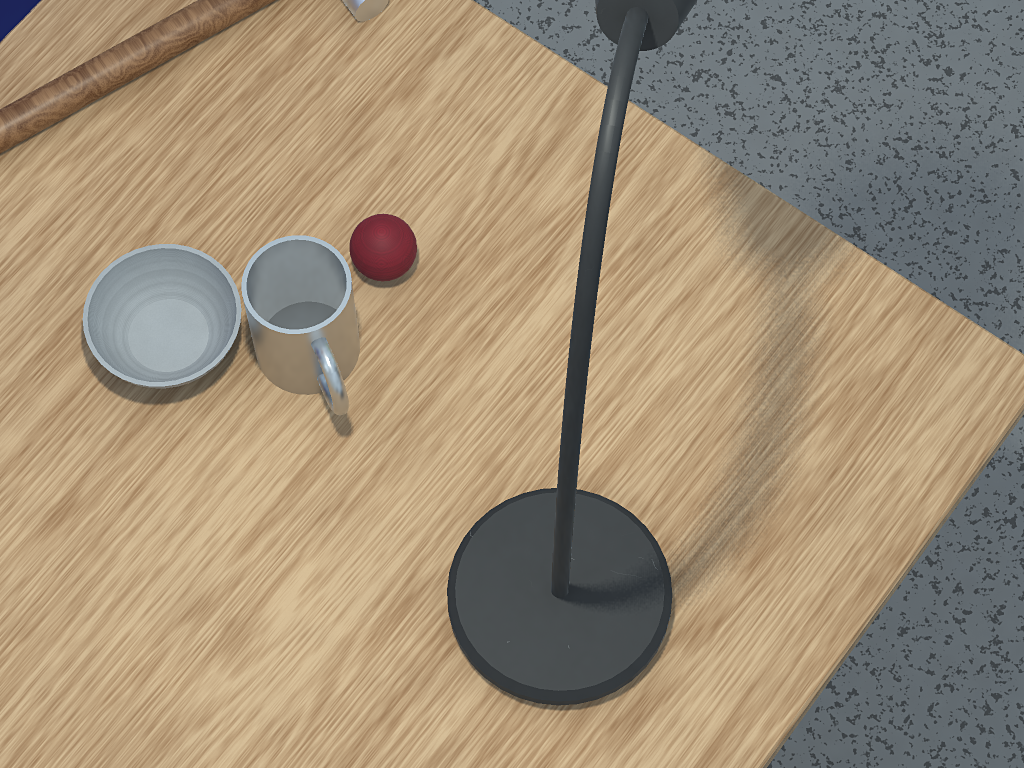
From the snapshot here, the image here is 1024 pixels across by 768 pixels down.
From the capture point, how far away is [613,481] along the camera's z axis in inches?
58.92

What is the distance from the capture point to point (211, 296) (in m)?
1.534

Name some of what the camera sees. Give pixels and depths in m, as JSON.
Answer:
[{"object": "mug", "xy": [302, 300], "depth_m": 1.540}, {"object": "bowl", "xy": [162, 315], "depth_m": 1.538}]

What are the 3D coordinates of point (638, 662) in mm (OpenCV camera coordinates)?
(74, 164, 1432)

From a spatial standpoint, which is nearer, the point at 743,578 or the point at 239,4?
the point at 743,578

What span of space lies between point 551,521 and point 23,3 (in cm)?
72.9

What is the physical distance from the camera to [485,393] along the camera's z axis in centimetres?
152.1

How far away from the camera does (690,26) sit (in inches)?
93.36

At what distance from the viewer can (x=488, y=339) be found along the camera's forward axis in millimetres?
1536

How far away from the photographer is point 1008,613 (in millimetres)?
2126

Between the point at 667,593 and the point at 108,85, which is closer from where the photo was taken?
the point at 667,593

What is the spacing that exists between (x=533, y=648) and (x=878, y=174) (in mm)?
998

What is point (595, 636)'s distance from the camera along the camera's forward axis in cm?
143.7

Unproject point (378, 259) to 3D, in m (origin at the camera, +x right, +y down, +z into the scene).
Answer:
(-0.083, -0.078, 1.519)

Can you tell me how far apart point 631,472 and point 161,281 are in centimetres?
32.1

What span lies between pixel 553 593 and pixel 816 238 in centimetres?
30.2

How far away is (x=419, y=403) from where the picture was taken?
151.8 centimetres
